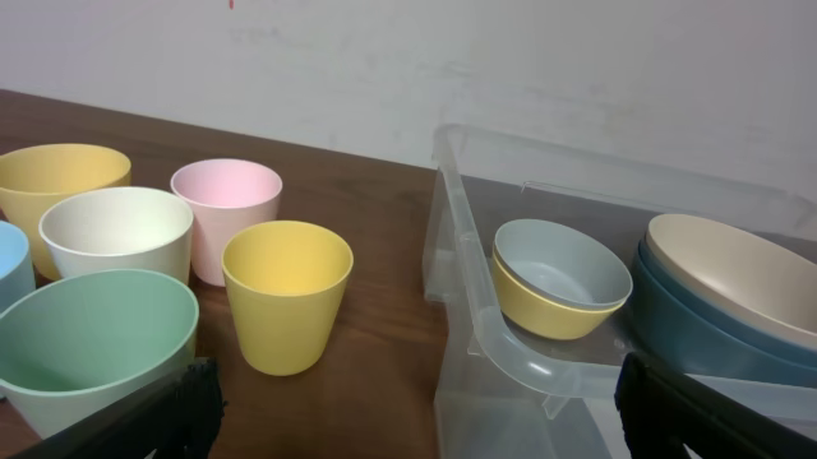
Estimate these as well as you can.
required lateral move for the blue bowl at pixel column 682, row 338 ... right
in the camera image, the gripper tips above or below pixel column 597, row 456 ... above
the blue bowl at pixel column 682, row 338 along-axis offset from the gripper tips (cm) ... 18
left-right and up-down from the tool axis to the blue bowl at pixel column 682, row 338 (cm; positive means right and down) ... [21, 14]
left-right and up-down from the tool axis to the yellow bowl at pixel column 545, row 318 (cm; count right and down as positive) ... [11, 13]
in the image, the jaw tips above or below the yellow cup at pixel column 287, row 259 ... below
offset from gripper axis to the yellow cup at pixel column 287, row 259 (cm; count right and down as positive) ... [-9, 7]
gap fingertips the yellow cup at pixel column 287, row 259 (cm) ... 21
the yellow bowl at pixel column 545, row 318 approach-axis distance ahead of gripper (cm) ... 19
